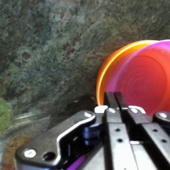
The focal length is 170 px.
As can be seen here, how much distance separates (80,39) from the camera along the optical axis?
23.4cm

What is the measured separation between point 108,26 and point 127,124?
0.510ft

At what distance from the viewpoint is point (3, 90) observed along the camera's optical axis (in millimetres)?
235

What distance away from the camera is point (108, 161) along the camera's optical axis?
0.244ft

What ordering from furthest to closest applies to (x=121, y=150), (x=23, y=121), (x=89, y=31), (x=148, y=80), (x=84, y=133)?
(x=23, y=121), (x=89, y=31), (x=148, y=80), (x=84, y=133), (x=121, y=150)

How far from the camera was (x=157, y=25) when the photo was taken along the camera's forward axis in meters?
0.247

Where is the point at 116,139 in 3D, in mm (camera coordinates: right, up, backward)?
(16, -28, -89)

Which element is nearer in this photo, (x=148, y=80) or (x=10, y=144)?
(x=148, y=80)

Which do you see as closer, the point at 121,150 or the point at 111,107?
the point at 121,150

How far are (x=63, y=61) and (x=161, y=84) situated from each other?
128mm

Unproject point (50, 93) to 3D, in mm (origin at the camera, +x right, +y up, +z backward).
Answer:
(-50, -13, -248)

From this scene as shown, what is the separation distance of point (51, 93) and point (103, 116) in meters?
0.139

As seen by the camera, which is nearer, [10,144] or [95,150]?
[95,150]

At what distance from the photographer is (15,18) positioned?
212mm

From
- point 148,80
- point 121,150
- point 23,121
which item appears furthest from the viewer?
point 23,121

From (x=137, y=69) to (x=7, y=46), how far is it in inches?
6.47

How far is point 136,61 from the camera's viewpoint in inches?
7.91

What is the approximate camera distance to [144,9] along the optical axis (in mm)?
237

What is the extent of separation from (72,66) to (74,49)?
2.3 centimetres

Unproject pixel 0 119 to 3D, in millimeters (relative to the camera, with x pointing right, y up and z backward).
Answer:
(-122, -50, -246)

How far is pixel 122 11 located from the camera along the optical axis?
233 millimetres

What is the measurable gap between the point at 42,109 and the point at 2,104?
56 mm
